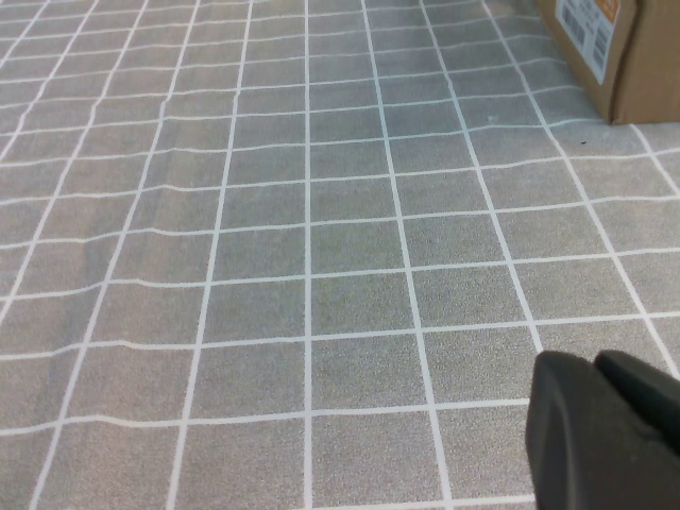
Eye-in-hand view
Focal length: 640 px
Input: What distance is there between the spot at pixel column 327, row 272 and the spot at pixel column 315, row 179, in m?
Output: 0.078 metres
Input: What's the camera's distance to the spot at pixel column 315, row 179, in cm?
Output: 36.7 centimetres
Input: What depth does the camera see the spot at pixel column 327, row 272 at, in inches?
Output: 12.2 inches
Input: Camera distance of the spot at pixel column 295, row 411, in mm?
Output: 254 millimetres
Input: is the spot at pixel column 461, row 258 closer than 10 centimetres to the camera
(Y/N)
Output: N
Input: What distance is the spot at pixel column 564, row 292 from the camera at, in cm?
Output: 29.0 centimetres
